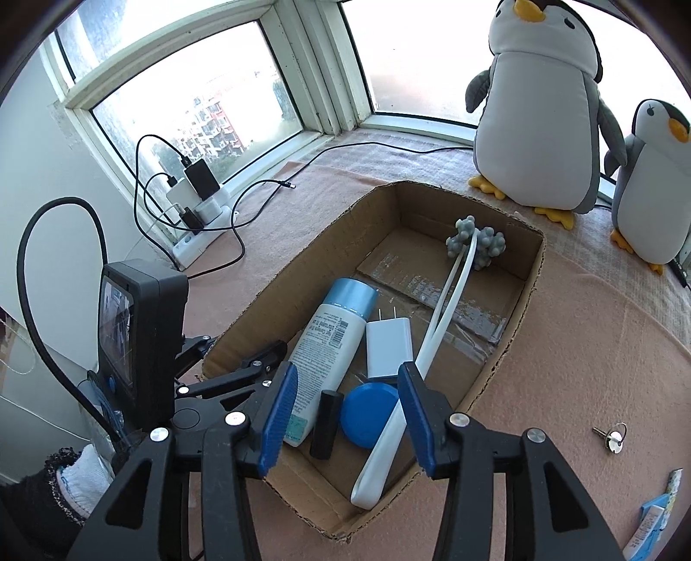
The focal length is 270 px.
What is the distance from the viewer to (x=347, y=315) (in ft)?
0.690

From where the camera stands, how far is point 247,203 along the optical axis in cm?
43.4

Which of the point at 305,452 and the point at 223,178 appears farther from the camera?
the point at 223,178

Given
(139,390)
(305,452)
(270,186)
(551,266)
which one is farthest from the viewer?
(270,186)

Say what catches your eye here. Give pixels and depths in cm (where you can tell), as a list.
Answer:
- white plug charger (388,349): 19.5 cm
- key (610,439)
- cardboard box (513,323)
- black cylinder (324,425): 17.4 cm
- blue round lid (366,417): 17.3 cm

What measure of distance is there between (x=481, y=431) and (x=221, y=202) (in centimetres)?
46.9

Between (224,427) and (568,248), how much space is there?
342 mm

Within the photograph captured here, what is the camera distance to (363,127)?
1.621ft

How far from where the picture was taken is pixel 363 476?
0.460ft

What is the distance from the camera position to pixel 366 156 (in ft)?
1.377

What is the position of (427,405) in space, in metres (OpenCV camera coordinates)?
(0.028, 0.036, 0.084)

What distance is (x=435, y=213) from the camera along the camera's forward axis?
0.248m

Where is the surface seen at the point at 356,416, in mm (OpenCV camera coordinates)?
(7, 82, 175)

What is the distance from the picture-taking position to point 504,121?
8.31 inches

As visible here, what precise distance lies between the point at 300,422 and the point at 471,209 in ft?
0.739

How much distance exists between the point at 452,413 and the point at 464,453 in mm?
19

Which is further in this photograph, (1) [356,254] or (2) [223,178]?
(2) [223,178]

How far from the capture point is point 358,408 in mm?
178
